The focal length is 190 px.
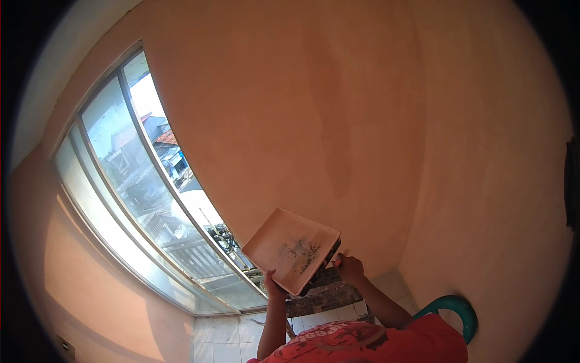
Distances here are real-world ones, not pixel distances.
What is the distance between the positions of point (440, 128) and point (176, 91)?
1.320 metres

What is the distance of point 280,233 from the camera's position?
776 mm

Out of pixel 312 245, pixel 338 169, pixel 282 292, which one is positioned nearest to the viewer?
pixel 282 292

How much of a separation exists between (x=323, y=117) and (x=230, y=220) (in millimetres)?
746

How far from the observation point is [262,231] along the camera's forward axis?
799mm

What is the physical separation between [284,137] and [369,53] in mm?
595

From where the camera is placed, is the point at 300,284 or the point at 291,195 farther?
the point at 291,195

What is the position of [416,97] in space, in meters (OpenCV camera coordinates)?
(0.666, -0.473, 0.778)

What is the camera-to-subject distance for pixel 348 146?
2.937 ft

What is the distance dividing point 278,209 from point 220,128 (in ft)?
1.460

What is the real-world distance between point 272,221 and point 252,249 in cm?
15.6

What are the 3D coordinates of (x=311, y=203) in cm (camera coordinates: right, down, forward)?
(9.9, 11.1, 107.8)

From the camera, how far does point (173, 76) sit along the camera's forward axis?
21.86 inches

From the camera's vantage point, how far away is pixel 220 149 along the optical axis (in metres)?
0.767

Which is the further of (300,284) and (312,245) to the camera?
(312,245)

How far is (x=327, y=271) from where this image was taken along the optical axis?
2.124ft

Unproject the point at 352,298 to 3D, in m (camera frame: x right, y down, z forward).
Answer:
(0.207, 0.409, 0.550)

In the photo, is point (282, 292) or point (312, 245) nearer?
point (282, 292)

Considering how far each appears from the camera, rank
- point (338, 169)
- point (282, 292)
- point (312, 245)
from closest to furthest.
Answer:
point (282, 292), point (312, 245), point (338, 169)

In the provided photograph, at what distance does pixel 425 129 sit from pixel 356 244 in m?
1.029

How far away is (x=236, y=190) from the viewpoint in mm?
913

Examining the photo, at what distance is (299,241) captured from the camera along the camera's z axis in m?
0.727

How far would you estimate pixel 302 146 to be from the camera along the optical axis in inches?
33.66
